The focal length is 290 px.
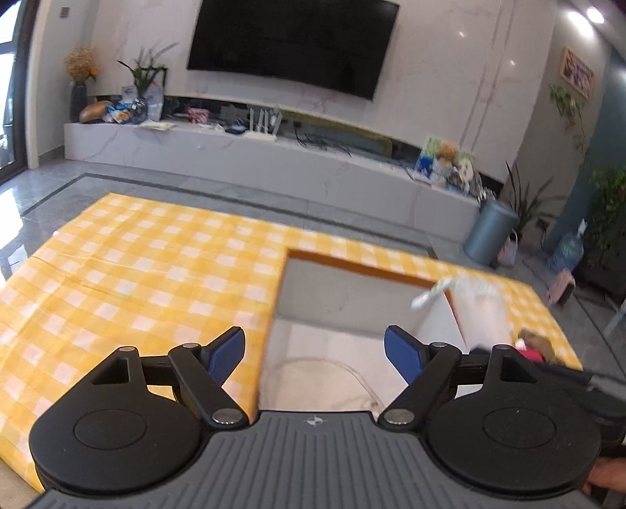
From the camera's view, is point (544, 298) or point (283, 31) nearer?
point (283, 31)

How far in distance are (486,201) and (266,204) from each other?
1343mm

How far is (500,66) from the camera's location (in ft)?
4.445

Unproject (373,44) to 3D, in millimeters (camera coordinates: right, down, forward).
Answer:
(324, -1253, 1333)

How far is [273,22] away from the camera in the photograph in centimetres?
127.5

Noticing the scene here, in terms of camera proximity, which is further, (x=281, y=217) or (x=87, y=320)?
(x=281, y=217)

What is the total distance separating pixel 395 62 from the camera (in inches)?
57.32

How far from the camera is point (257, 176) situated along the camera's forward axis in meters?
1.682

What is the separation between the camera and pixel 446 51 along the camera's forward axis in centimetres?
137.0

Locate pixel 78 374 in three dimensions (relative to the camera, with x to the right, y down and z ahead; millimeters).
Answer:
(-274, 130, 234)

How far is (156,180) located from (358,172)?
1.232m

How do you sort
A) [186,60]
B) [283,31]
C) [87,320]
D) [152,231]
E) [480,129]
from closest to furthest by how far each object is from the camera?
1. [87,320]
2. [152,231]
3. [283,31]
4. [186,60]
5. [480,129]

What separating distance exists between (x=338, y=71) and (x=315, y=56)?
161mm

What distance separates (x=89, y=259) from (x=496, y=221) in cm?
187.8

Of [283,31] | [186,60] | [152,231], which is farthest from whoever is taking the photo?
[186,60]

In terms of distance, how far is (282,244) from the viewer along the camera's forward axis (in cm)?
55.0

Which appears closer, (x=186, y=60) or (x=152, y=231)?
(x=152, y=231)

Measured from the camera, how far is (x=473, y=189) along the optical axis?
1.788 metres

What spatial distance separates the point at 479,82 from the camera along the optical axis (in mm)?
1453

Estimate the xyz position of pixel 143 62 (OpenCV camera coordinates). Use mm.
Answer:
(-1233, -1412, 1444)

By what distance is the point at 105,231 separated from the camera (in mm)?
449

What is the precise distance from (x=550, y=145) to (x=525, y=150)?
0.282m

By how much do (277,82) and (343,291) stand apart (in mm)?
1700
